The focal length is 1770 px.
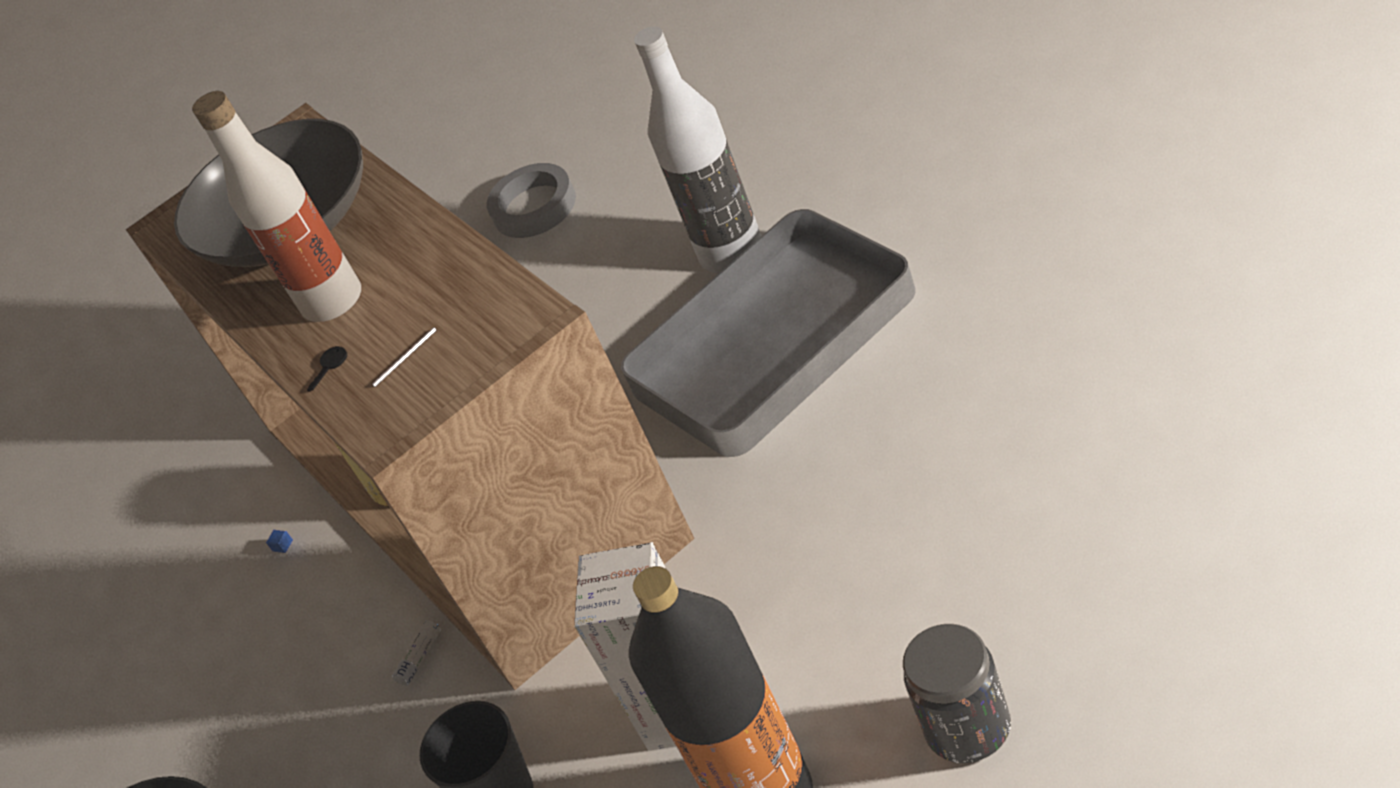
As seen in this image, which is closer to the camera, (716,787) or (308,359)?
(716,787)

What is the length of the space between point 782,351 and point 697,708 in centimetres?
59.5

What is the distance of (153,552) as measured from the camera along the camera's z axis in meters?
1.935

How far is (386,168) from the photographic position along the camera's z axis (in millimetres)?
1723

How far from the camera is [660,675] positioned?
4.338ft

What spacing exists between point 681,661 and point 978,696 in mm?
259

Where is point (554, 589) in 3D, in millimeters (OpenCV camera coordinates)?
(-134, 180, 1635)

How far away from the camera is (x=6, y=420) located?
216.8 centimetres

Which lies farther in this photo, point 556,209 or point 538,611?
point 556,209

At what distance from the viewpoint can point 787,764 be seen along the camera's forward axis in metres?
1.444

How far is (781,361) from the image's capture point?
184.6 cm

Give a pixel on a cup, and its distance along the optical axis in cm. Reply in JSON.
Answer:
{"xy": [473, 749], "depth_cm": 158.9}

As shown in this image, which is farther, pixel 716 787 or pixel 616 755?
pixel 616 755

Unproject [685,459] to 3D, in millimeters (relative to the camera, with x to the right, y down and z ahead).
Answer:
(-15, 66, 1798)

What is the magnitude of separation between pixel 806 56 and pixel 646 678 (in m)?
1.075

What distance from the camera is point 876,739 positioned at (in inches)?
59.74

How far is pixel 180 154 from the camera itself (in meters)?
2.454

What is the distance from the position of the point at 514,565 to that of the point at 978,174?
0.716 meters
